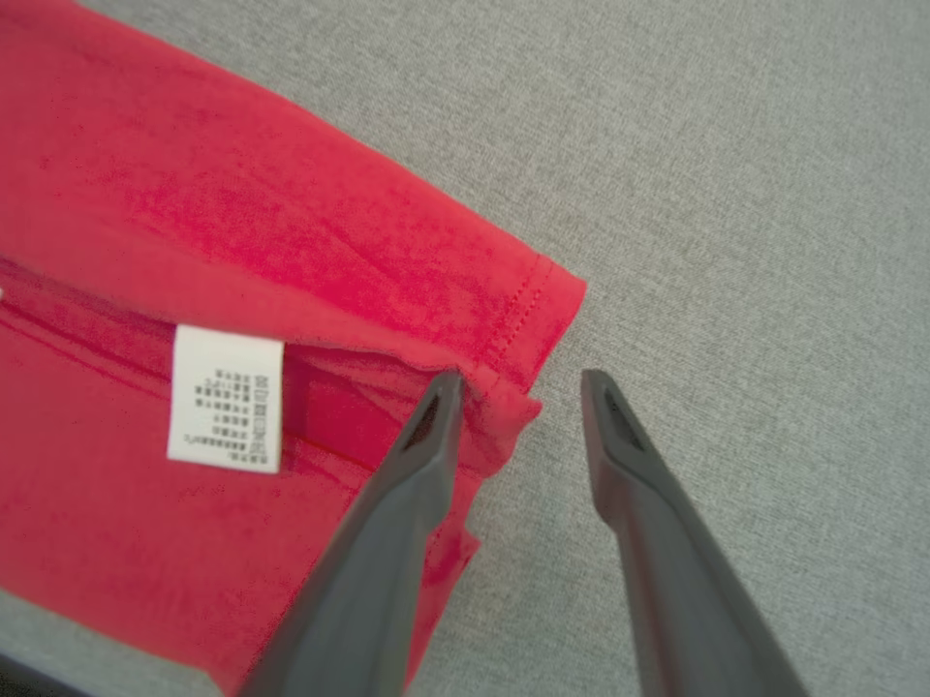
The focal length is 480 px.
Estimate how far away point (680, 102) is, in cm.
18.0
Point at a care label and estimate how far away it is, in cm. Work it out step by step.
Location: (224, 396)
Opposite edges: (222, 467), (231, 333)
Size in pixels = √((231 - 222)² + (467 - 333)²) = 134 px
True size ≈ 3.6 cm
Distance = focal length · true size / size in pixels = 480 · 3.6 / 134 = 12.9 cm
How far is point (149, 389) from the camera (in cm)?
12.8
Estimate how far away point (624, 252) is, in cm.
16.2
